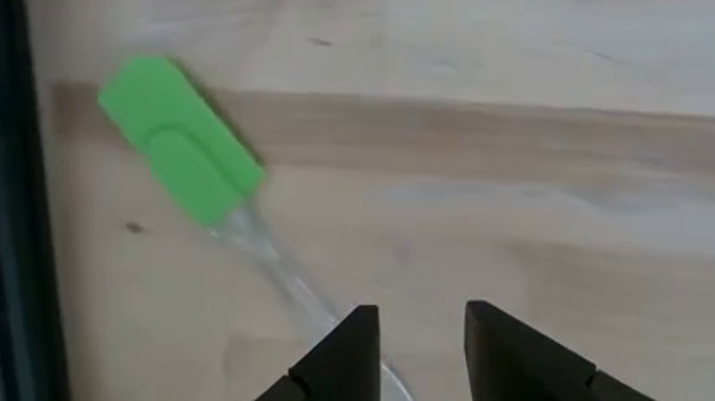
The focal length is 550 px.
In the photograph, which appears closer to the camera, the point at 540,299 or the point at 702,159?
the point at 702,159

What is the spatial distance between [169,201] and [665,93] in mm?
185

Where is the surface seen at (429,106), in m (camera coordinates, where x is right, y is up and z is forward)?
(0.025, 0.033, 0.194)

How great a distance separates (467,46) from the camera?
0.187m

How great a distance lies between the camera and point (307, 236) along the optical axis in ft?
0.701

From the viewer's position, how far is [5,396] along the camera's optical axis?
0.235 meters

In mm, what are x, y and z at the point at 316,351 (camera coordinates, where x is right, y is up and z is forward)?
(-6, -23, 82)

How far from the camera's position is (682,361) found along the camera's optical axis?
0.646ft

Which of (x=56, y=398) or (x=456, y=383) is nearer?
(x=456, y=383)

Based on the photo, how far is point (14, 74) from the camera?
0.678 ft

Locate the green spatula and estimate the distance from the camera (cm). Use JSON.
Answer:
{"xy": [182, 165], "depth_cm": 21.5}

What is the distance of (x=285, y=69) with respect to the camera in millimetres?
201

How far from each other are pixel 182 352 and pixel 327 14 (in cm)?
15.4

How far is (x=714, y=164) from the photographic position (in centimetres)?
18.0

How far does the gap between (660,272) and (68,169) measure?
23.3 cm

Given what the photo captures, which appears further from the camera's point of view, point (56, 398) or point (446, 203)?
point (56, 398)

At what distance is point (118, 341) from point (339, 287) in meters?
0.107

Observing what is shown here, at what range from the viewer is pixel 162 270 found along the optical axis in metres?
0.229
